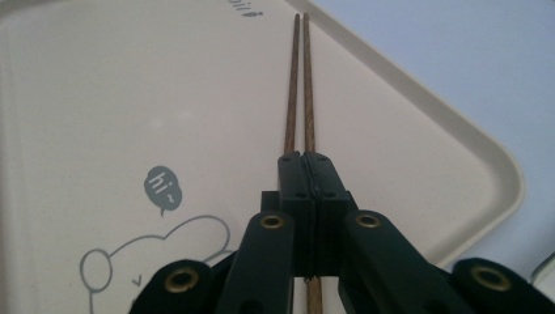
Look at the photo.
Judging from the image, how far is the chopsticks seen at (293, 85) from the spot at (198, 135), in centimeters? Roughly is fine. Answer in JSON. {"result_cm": 8}
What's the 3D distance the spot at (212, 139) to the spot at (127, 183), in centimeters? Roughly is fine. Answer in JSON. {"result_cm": 6}
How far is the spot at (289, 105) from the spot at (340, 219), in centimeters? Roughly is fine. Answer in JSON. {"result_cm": 14}
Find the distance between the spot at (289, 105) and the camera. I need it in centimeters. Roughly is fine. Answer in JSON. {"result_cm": 20}
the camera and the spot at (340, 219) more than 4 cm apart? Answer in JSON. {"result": true}
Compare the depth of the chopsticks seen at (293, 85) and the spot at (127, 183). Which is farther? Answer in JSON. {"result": "chopsticks seen at (293, 85)"}
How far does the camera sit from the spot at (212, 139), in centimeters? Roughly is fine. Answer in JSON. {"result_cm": 18}
